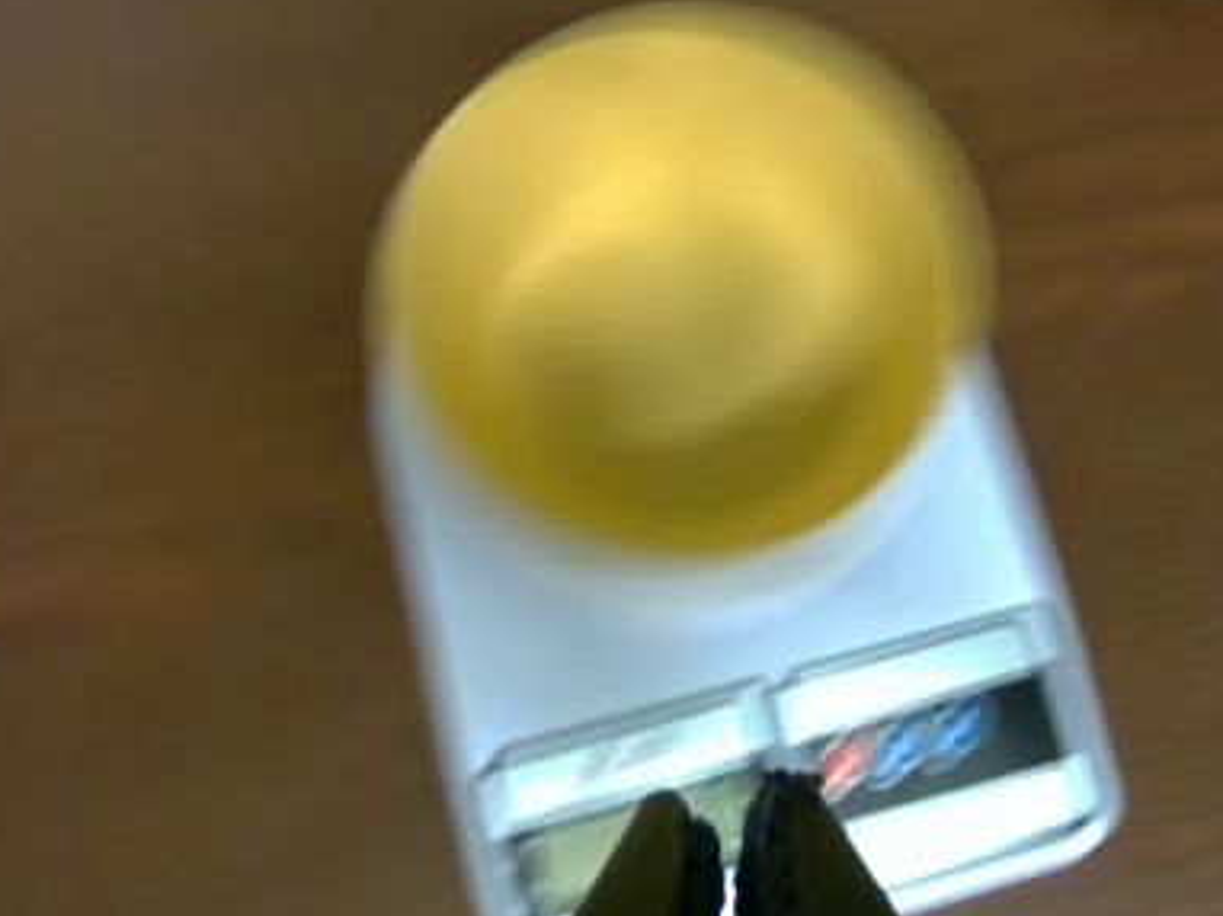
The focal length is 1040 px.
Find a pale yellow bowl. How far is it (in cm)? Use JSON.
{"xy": [683, 273], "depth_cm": 25.3}
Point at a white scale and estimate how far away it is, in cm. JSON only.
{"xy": [898, 677], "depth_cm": 25.7}
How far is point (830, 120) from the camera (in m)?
0.230
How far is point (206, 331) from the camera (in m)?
0.290
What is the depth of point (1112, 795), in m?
0.271
